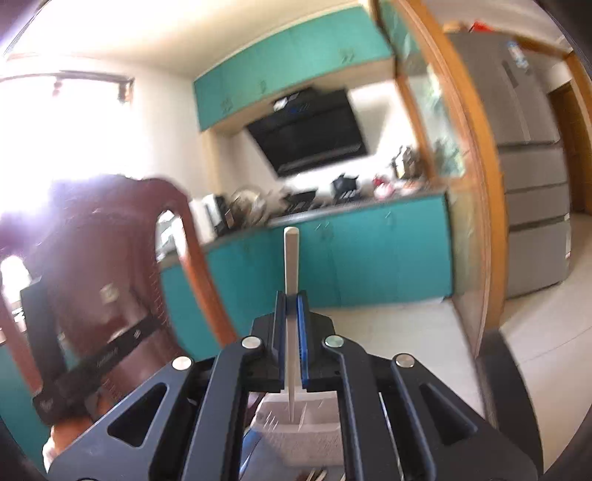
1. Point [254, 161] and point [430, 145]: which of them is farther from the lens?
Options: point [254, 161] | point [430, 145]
point [254, 161]
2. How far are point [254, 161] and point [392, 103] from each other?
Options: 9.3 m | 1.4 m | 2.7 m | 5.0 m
1.4 m
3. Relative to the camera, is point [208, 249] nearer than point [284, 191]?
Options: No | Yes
Yes
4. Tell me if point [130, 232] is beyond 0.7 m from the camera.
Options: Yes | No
No
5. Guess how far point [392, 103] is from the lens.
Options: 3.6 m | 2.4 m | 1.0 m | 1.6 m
1.6 m
